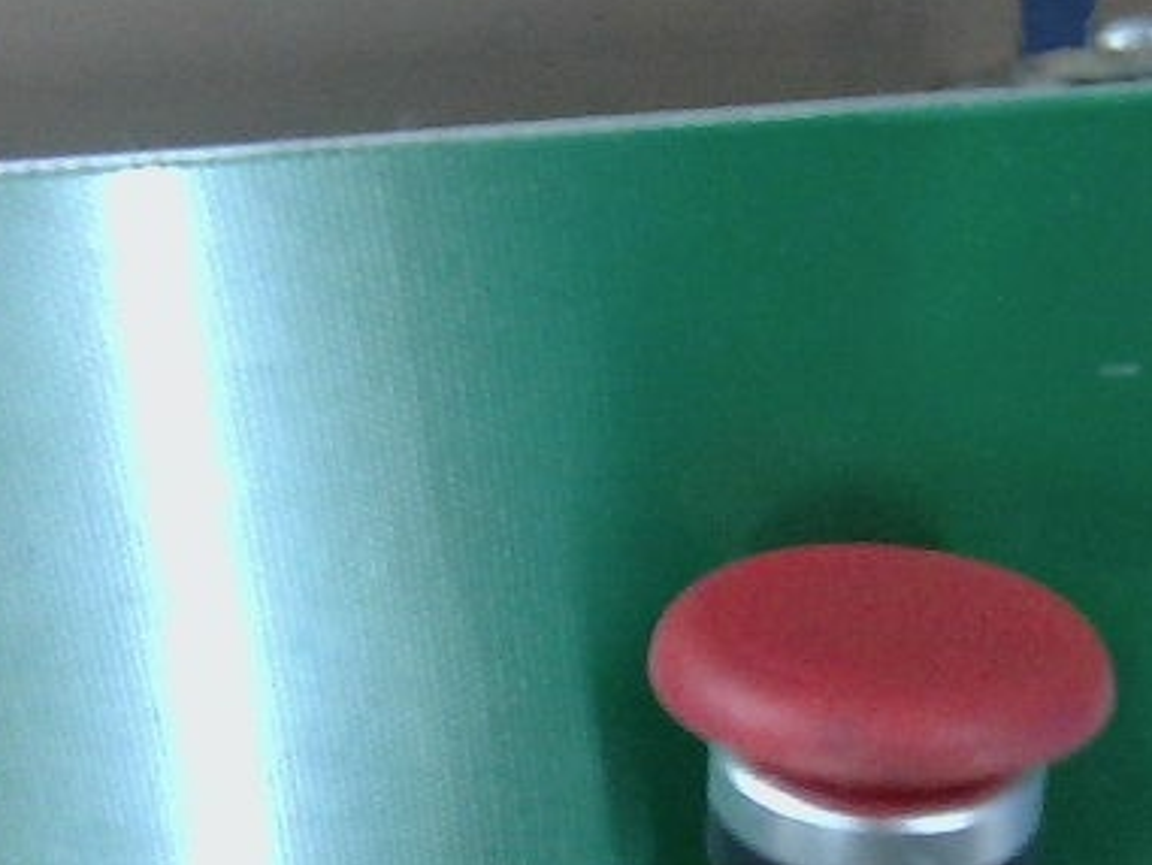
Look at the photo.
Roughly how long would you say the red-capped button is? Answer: 4.1 centimeters
